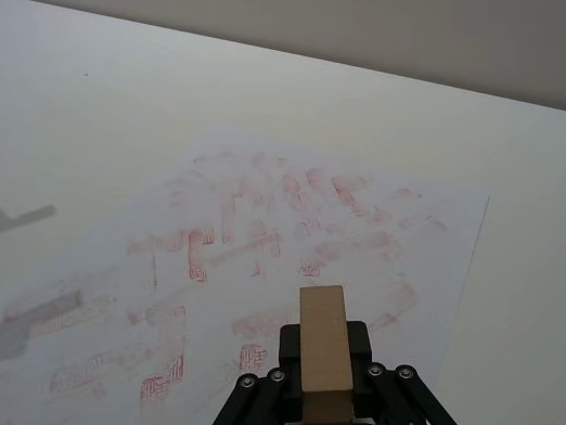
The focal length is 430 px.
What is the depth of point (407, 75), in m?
0.416
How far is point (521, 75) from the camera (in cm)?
36.5
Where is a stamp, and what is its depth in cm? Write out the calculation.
Location: (324, 337)
Edges: (299, 356), (349, 353)
Size in pixels = √((349 - 299)² + (356 - 353)²) = 50 px
Actual size ≈ 1.8 cm
Depth = focal length × actual size / size in pixels = 430 × 1.8 / 50 = 15.5 cm
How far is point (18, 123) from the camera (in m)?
0.352
